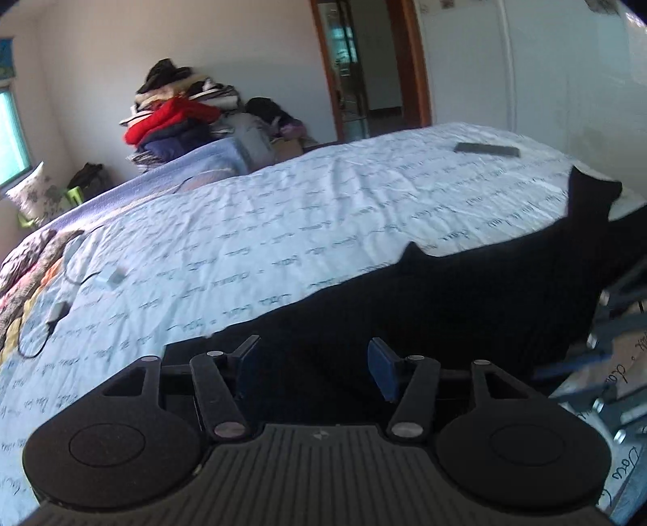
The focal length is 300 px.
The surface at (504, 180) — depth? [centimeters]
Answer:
About 47.0 centimetres.
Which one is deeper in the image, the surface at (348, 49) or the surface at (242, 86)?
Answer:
The surface at (348, 49).
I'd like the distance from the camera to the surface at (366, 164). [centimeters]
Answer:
About 59.3 centimetres.
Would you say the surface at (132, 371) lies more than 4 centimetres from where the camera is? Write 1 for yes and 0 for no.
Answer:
1
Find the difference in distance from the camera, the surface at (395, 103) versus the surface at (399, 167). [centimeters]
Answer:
About 297.3 centimetres.
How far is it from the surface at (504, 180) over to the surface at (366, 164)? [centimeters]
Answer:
About 28.5 centimetres.
